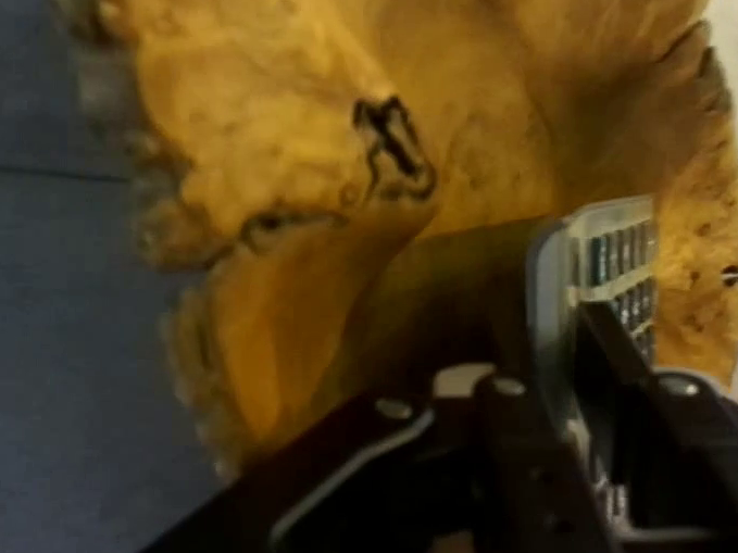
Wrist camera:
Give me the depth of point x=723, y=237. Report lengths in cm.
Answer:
roughly 27.6 centimeters
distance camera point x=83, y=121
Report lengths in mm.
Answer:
roughly 153 millimeters
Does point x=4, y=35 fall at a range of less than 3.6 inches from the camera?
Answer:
no
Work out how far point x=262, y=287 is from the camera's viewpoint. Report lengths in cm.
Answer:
roughly 13.7 centimeters
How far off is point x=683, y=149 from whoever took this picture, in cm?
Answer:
roughly 25.6 centimeters
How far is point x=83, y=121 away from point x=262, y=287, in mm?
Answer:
roughly 50 millimeters
